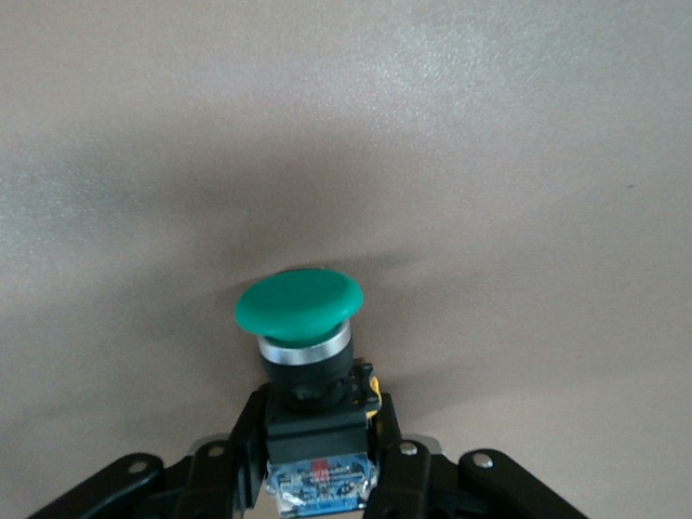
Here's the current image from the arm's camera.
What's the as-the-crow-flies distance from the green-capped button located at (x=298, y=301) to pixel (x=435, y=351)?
2.3 inches
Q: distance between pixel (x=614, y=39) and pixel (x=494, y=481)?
5.2 inches
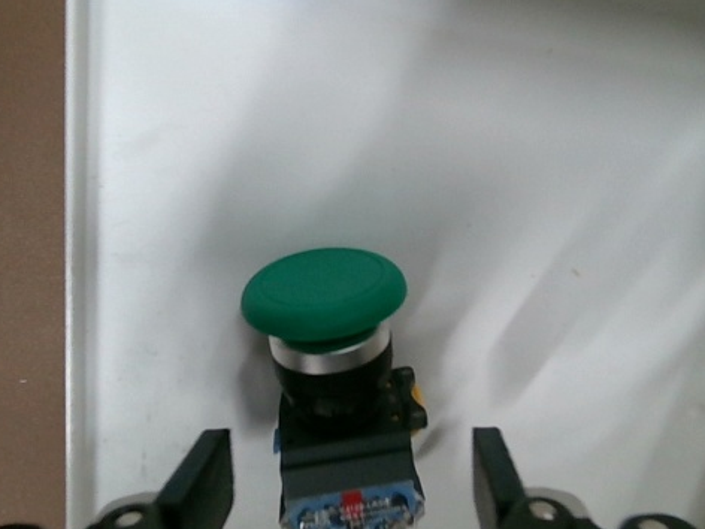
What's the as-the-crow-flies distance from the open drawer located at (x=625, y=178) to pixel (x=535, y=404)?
3.1 inches
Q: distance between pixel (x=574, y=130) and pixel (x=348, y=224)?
2.7 inches
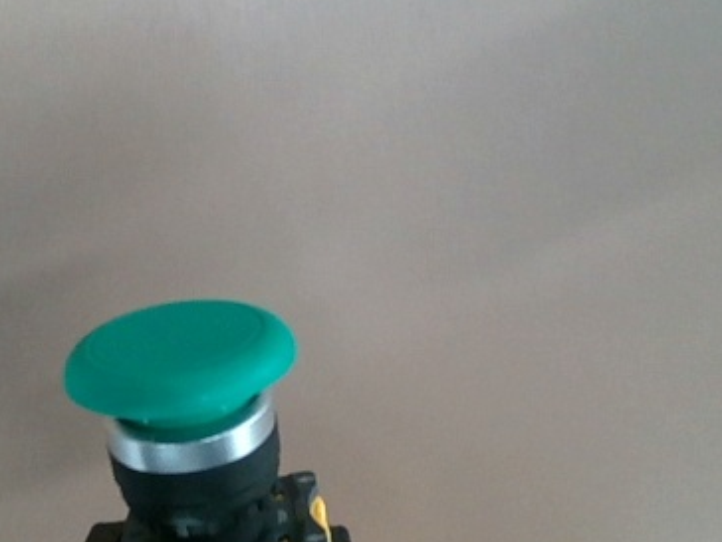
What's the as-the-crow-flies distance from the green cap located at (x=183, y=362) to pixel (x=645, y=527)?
12.4 inches
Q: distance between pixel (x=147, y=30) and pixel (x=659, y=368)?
9.9 inches
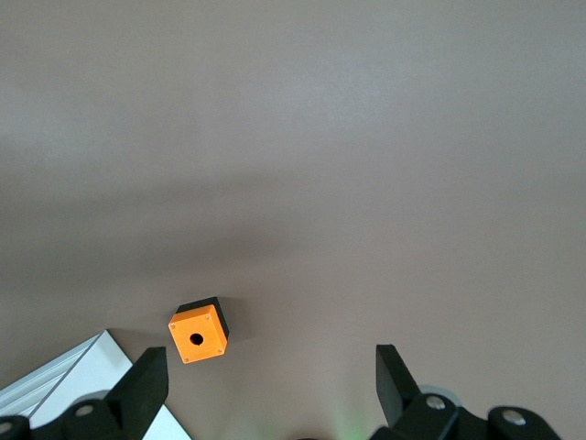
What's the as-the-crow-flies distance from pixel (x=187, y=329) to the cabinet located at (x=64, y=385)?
7.0 inches
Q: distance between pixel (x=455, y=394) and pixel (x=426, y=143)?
19.3 inches
